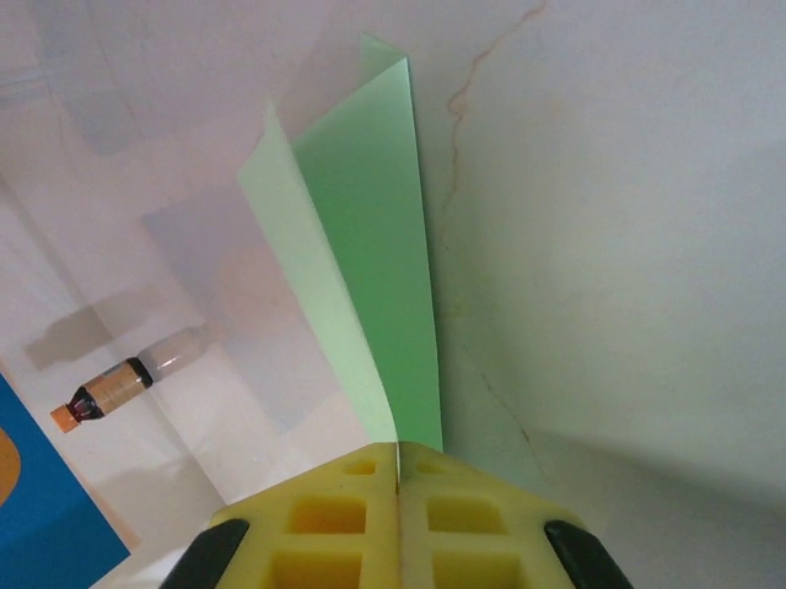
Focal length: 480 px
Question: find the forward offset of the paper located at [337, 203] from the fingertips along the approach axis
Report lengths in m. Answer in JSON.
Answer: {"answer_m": 0.045}

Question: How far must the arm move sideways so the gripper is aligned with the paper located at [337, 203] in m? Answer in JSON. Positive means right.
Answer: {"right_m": -0.015}

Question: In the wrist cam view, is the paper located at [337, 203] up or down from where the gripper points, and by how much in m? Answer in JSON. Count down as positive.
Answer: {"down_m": -0.040}

